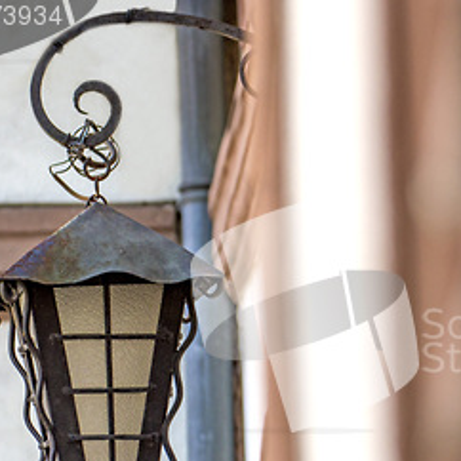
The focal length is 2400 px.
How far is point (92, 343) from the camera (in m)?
2.995
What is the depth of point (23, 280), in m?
2.951
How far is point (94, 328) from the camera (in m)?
2.997
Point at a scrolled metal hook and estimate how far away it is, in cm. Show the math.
Pixel: (101, 84)
Edges: (33, 109), (216, 20)
Apparent size = √((216 − 33)² + (109 − 20)²) = 203 px
Real size ≈ 27.0 cm
Distance = focal length × real size / apparent size = 2400 × 27.0 / 203 = 319.2 cm
